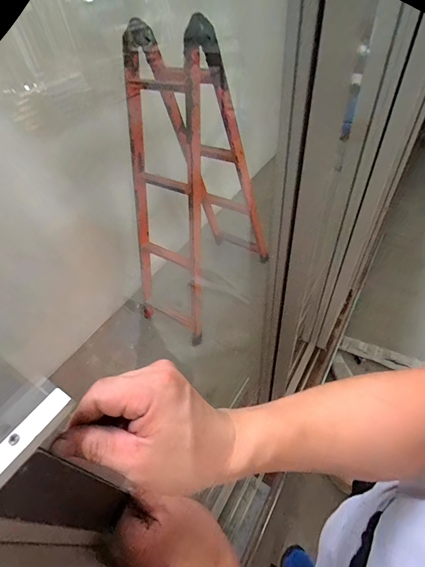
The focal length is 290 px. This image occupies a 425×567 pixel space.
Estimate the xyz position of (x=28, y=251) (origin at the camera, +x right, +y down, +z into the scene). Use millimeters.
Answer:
(-934, -165, 1487)

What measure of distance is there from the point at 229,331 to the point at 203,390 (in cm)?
36.0

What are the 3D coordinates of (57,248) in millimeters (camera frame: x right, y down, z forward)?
(-822, -187, 1551)

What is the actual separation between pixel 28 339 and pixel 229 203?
138.2cm

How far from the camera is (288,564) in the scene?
0.349 metres

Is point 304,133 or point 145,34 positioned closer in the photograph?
point 304,133

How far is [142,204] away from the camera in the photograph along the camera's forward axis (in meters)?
1.566

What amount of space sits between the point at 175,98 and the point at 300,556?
162.5 cm

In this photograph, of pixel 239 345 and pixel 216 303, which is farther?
pixel 216 303

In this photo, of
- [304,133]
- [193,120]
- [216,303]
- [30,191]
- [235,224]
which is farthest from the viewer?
[235,224]

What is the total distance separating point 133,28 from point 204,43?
0.279 m

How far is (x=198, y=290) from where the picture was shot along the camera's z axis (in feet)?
5.657

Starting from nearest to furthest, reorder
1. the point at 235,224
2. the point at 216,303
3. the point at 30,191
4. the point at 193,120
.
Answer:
the point at 193,120
the point at 30,191
the point at 216,303
the point at 235,224

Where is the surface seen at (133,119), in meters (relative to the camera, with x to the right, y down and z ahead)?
(-0.351, -0.727, 1.298)

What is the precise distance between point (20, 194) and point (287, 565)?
1647 mm

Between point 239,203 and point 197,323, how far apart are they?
0.778 m

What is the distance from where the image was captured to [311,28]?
0.314 metres

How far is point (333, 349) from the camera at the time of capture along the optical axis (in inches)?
59.89

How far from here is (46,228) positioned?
150.3cm

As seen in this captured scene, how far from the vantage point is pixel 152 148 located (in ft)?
5.722

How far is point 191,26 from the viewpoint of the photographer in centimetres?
103.3

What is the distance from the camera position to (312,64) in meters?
0.341

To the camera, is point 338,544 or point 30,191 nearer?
point 338,544
